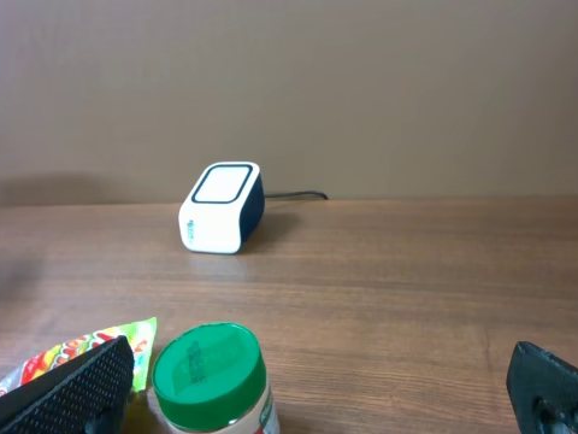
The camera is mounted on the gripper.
Looking at this photo, what's the depth of point 546,191?
=> roughly 55.6cm
Looking at this photo, what's the depth of point 332,393?
=> roughly 30.4cm
Looking at this photo, what's the depth of point 272,35?
=> roughly 55.3cm
Looking at this photo, what's the depth of point 364,362?
=> roughly 32.7cm
Looking at this photo, what's the depth of point 145,398?
=> roughly 32.9cm
Looking at this photo, what's the depth of point 241,362?
=> roughly 23.2cm
